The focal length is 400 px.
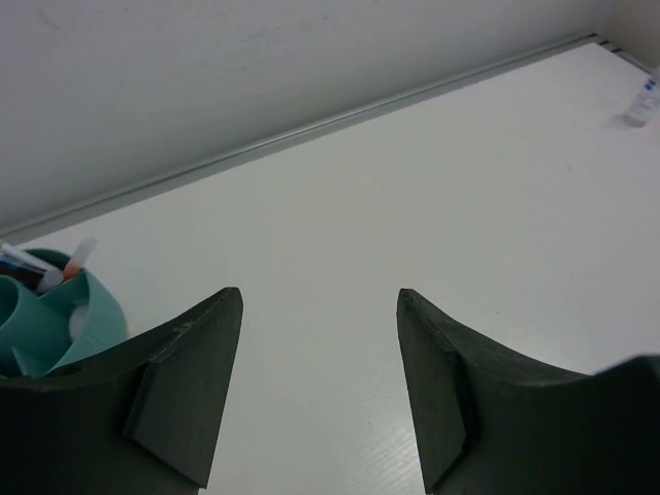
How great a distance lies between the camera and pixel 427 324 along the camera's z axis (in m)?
0.105

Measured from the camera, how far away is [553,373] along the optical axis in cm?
7.0

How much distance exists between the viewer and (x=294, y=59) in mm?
552

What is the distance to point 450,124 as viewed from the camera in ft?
1.970

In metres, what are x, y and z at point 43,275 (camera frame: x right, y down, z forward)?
(-0.259, 0.020, 0.356)

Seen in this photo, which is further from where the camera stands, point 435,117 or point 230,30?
point 435,117

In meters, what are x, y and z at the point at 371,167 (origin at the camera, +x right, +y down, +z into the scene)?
(0.054, -0.118, 0.556)

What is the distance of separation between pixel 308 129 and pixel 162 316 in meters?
0.354

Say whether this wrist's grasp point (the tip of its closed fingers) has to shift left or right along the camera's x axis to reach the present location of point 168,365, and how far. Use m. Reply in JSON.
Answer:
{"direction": "left", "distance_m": 0.030}

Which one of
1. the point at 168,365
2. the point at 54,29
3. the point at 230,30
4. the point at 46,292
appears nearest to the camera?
the point at 168,365

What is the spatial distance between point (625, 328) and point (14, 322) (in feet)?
1.839

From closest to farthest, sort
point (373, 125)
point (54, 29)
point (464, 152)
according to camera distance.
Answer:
point (54, 29), point (464, 152), point (373, 125)

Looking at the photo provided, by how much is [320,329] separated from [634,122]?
0.554 meters

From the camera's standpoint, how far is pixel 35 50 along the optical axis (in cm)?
42.2

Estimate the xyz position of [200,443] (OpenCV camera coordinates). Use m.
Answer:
(-0.036, 0.052, 0.108)

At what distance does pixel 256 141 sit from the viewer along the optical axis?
24.45 inches

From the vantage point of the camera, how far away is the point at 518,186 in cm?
52.6

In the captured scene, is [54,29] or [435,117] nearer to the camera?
[54,29]

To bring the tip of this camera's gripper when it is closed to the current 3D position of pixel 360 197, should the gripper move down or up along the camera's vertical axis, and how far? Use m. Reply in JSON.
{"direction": "up", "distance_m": 0.089}

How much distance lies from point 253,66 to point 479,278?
1.302 feet

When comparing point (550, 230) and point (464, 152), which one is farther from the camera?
point (464, 152)

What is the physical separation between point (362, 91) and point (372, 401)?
475 mm

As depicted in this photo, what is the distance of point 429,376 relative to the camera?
0.102 m

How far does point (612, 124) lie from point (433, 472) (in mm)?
670

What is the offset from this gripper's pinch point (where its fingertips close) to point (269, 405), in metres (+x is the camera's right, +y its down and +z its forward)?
(-0.054, 0.129, 0.232)

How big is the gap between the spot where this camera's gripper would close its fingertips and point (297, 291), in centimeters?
30.4

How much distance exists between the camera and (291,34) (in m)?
0.525
